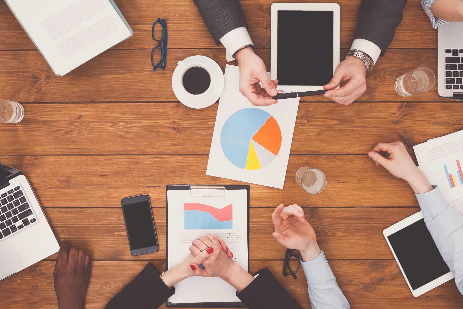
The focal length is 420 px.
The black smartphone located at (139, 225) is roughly eight centimetres across.
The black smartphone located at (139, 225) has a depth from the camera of one hundred eleven centimetres.
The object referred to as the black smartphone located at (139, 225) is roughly fifteen centimetres long.
